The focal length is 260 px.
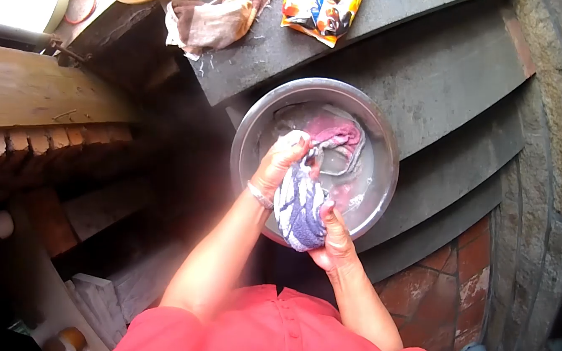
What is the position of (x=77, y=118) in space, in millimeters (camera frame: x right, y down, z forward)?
(-446, -124, 433)

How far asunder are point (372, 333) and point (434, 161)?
2.023 ft

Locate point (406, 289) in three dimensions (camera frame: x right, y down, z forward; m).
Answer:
(0.700, 0.602, 1.173)

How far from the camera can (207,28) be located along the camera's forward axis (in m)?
0.41

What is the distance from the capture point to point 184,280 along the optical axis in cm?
32.6

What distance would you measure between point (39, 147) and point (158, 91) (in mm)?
482

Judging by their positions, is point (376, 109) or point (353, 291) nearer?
point (353, 291)

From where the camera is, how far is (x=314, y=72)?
1.921 feet

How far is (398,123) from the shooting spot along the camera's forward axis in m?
0.58

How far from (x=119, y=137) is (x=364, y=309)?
71.3cm

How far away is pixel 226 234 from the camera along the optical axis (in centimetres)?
35.8

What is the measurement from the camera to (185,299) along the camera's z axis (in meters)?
0.32

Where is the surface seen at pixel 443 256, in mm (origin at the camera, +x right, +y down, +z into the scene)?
(871, 424, 1112)

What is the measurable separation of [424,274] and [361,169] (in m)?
1.00

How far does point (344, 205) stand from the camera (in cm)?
58.6

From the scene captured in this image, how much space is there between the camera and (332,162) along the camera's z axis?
1.878 ft

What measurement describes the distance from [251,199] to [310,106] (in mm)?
280

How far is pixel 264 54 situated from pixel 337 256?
1.238 feet

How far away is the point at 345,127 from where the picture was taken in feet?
1.79
